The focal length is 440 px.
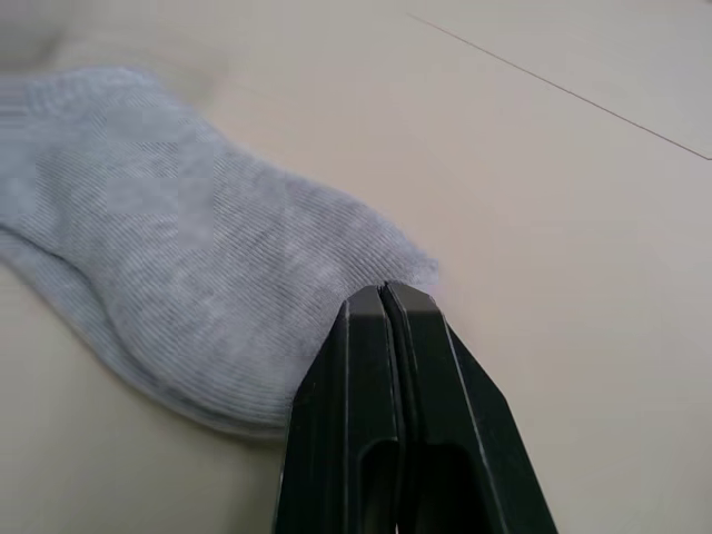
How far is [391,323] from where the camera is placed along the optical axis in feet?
0.242

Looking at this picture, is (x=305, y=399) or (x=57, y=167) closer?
(x=305, y=399)

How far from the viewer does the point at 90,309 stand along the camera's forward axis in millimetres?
96

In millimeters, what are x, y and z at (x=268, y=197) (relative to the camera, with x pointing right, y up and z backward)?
(-23, 17, -113)

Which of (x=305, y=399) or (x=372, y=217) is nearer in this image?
(x=305, y=399)

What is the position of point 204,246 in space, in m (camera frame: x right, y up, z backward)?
(-0.035, 0.004, -0.101)

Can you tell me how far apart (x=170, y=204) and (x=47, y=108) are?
0.052 meters

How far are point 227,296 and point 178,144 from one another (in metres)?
0.053

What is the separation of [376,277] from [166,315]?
45 mm

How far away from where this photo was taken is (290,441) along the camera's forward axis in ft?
0.191

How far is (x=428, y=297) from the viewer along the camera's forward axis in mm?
80

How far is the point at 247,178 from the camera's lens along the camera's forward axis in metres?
0.117

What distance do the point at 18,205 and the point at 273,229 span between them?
0.063m

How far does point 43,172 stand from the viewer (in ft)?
0.363

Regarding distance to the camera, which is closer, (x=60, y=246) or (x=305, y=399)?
(x=305, y=399)

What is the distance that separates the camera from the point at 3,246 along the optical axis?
10.6cm

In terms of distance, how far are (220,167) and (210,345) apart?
54 mm

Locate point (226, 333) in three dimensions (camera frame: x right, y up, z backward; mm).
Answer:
(-26, -14, -88)

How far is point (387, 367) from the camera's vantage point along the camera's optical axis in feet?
0.211

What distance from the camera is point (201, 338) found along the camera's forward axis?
86 mm
